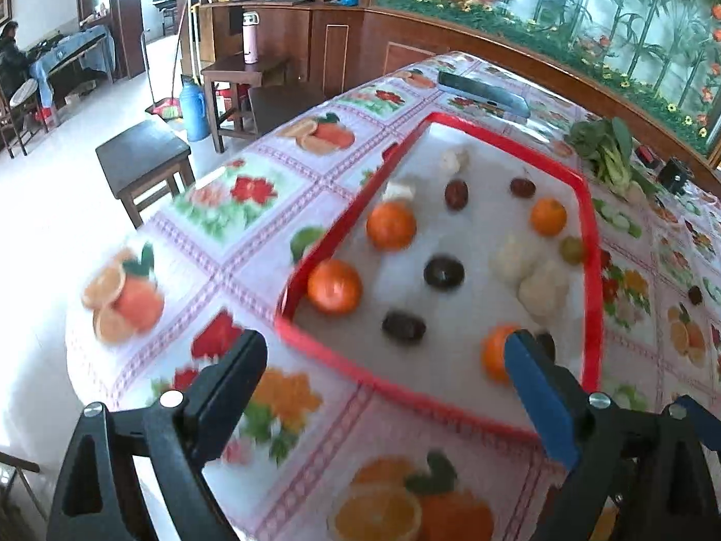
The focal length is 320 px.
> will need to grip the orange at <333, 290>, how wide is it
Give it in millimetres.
32 mm
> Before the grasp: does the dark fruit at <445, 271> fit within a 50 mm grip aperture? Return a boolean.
True
